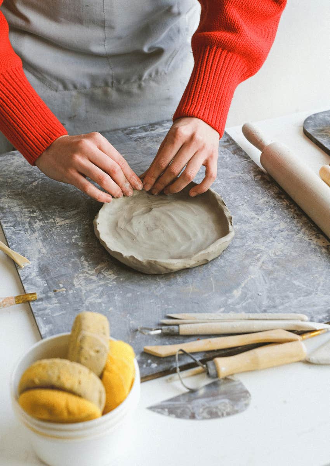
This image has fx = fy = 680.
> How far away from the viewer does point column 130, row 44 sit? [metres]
About 1.326 metres.
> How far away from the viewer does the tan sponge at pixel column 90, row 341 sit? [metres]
About 0.745 metres.
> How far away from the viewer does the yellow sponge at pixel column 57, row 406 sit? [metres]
About 0.706 metres.
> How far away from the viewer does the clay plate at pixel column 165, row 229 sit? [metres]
About 1.093 metres.
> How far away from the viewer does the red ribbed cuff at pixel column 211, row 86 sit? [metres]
About 1.187 metres.
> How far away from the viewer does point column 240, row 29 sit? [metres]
About 1.173 metres.
